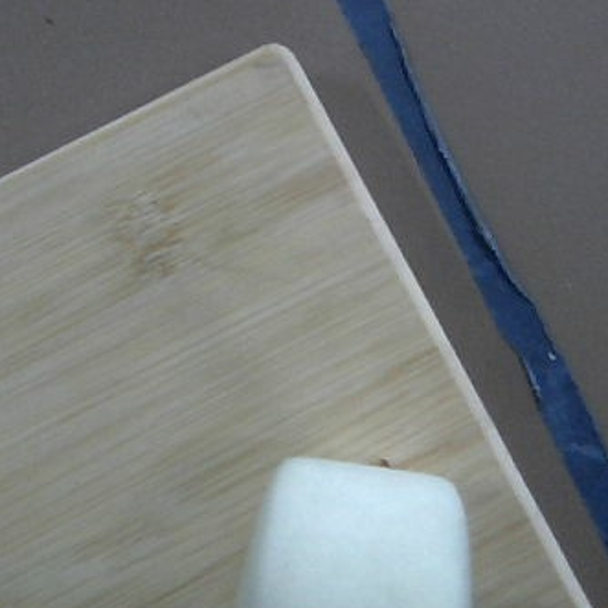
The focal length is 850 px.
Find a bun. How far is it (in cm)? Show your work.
Pixel: (353, 570)
Edges: (248, 559), (469, 559)
Span in the image = 469 - 248 = 221 px
Real span: about 3.4 cm
Distance = focal length * real span / span in the image = 850 * 3.4 / 221 = 13.1 cm
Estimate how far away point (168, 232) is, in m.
0.172
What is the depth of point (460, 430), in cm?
16.6
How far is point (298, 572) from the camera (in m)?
0.127
